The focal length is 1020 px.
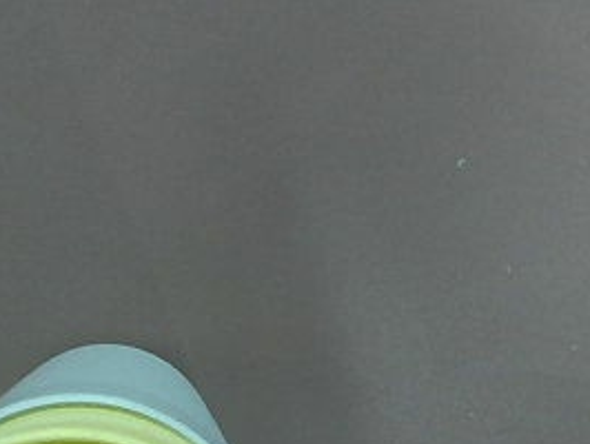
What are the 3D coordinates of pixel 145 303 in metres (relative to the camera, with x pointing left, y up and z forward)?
(0.043, -0.023, 0.294)

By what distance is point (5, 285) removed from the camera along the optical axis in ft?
0.95

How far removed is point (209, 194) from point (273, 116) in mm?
29

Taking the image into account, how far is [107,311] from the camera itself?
29.3 centimetres

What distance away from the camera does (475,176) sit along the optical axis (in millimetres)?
299

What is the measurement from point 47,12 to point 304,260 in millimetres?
102

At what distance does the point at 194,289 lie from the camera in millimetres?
294

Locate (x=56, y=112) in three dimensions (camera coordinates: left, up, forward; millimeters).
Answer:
(68, 31, 286)

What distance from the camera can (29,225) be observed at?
0.946 ft

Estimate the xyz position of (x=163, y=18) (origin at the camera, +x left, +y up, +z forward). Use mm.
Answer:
(37, 58, 286)

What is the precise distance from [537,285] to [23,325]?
0.15 m

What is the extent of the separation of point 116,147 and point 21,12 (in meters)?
0.05

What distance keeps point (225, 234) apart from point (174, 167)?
24mm

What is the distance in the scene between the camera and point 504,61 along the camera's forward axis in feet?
0.97

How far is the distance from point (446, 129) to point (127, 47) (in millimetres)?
93

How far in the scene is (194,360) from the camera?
0.30 meters

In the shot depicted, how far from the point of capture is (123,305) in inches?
11.54

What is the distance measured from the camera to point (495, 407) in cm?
30.5
